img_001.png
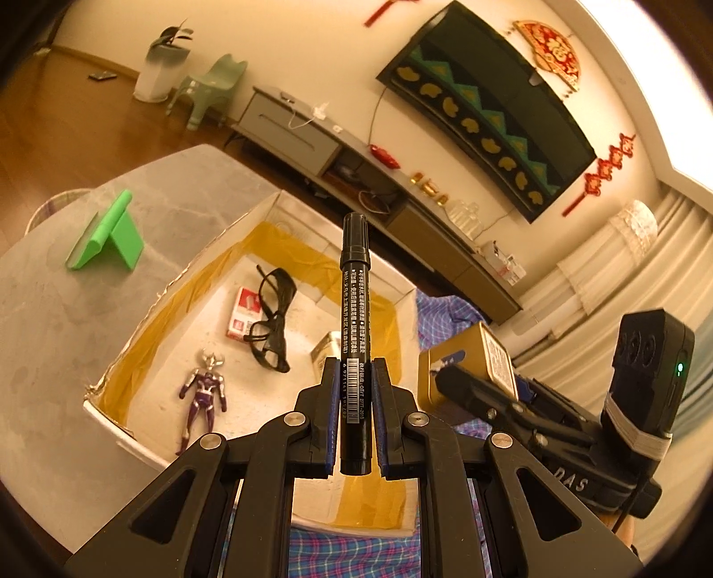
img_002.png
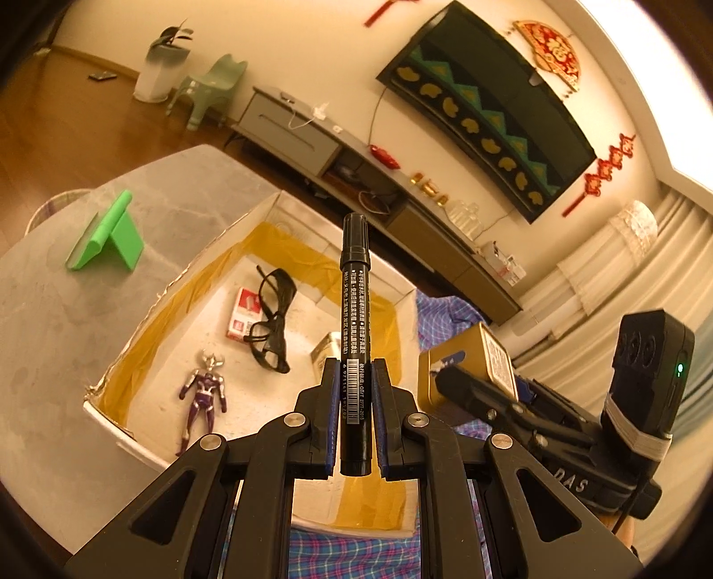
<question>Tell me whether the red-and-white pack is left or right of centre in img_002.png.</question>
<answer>left</answer>
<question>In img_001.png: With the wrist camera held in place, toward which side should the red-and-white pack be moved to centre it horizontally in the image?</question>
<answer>right</answer>
